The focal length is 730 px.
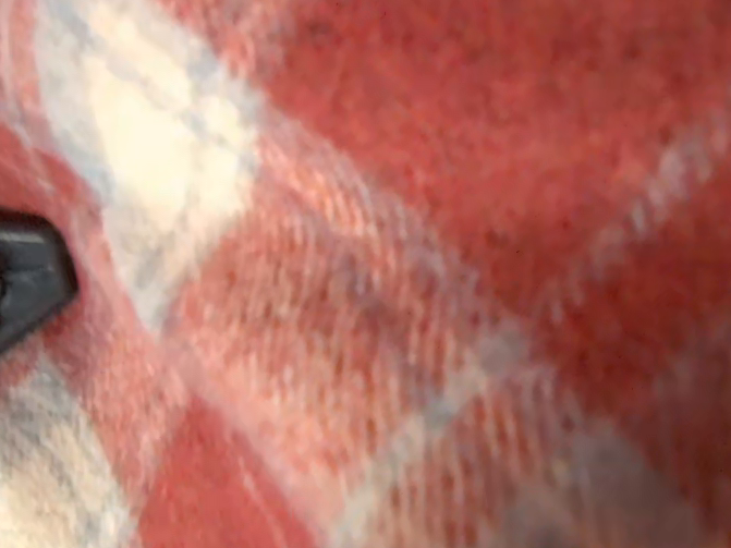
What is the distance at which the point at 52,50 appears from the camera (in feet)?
0.357

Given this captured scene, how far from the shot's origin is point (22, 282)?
15.9 centimetres

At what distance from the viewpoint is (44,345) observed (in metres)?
0.168

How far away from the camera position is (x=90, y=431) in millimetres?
153

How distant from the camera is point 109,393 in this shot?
0.490ft

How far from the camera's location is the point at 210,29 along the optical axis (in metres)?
0.080

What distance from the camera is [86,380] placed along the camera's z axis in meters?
0.156

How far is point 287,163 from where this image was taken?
0.076 meters
